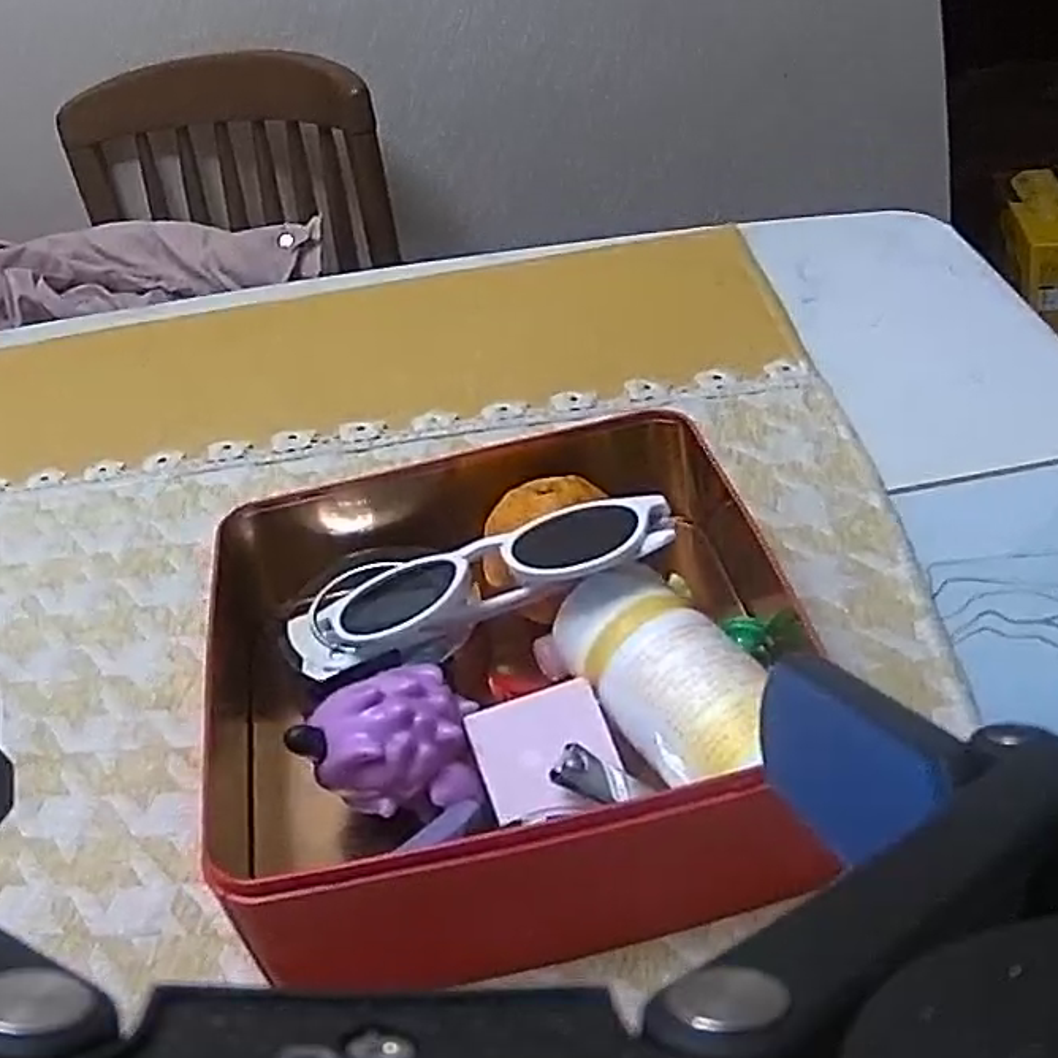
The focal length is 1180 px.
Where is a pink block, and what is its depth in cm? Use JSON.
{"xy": [537, 742], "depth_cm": 34.8}
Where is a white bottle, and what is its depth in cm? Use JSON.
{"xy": [664, 670], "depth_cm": 33.8}
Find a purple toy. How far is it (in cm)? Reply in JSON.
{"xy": [395, 734], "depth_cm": 34.2}
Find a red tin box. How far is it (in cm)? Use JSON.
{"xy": [506, 908], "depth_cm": 29.7}
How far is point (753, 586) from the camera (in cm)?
39.3
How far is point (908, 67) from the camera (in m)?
1.317
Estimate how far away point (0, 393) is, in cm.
72.2
